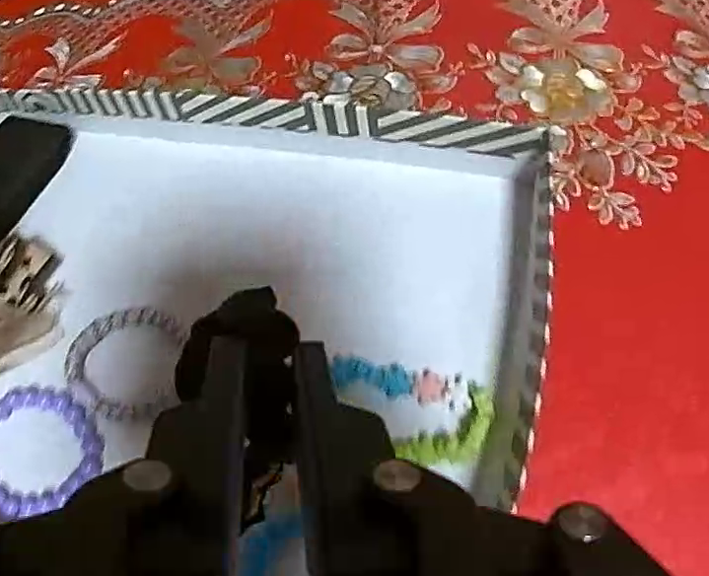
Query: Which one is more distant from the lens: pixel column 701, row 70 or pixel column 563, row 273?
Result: Pixel column 701, row 70
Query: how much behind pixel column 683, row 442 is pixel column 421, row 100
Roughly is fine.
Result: Approx. 96 millimeters
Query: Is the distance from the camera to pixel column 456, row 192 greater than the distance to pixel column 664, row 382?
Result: Yes
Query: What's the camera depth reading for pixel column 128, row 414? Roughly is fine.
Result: Approx. 243 millimeters
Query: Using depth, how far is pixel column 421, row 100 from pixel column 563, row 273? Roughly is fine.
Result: Approx. 122 millimeters
